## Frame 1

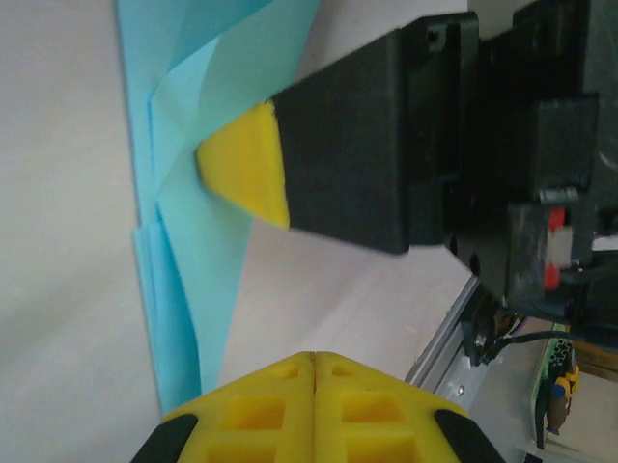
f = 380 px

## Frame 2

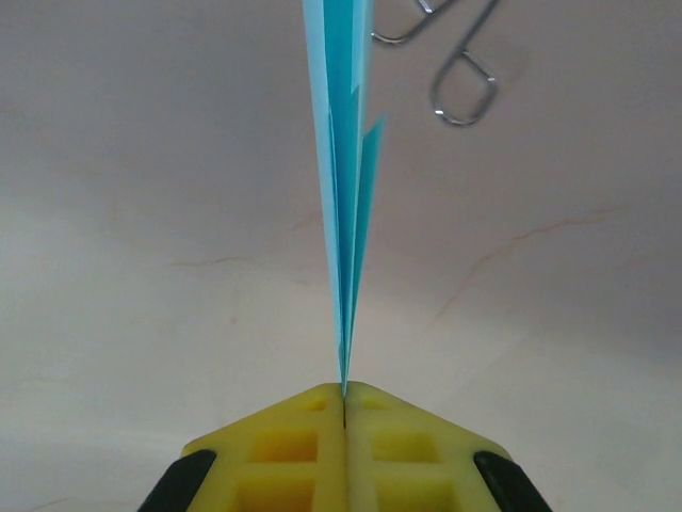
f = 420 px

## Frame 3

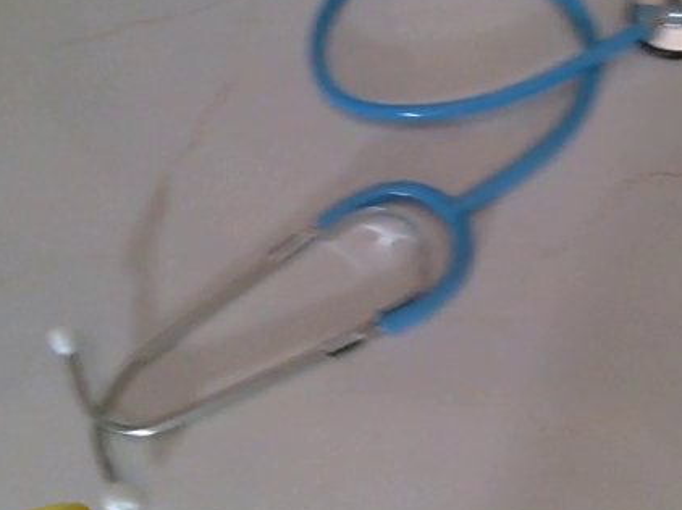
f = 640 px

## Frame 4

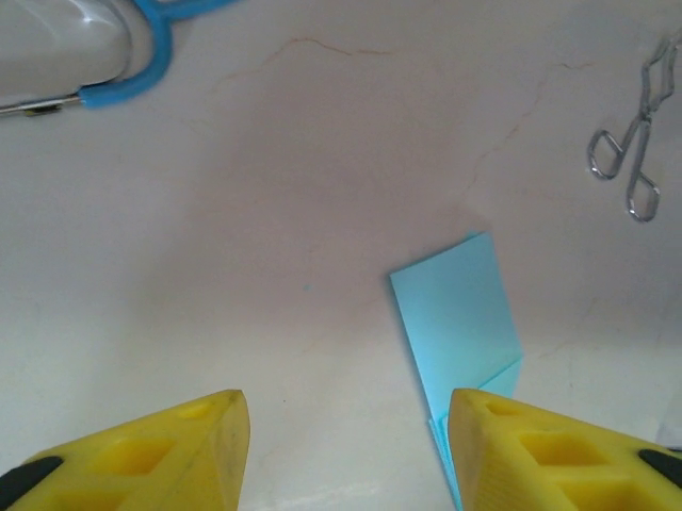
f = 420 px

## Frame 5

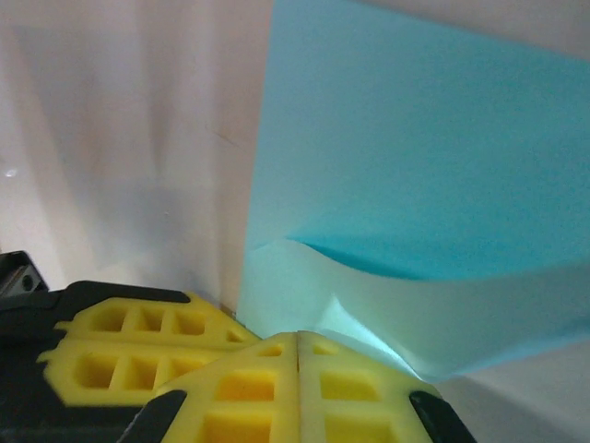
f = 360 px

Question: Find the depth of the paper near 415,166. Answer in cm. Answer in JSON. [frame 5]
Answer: {"estimate_cm": 6.8}

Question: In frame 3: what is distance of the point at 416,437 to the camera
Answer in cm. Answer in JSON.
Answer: {"estimate_cm": 23.9}

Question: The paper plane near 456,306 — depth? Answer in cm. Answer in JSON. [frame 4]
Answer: {"estimate_cm": 29.3}

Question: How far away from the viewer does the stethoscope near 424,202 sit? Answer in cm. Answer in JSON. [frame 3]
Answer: {"estimate_cm": 27.9}

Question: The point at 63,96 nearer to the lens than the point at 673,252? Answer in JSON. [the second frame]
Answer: {"estimate": true}

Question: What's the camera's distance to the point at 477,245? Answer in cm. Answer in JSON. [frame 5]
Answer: {"estimate_cm": 6.5}

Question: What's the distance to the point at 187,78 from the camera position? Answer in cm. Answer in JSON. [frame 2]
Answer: {"estimate_cm": 22.5}

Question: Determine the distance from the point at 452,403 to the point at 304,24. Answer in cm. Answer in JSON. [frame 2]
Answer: {"estimate_cm": 25.4}

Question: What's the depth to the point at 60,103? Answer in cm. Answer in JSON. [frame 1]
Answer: {"estimate_cm": 9.6}

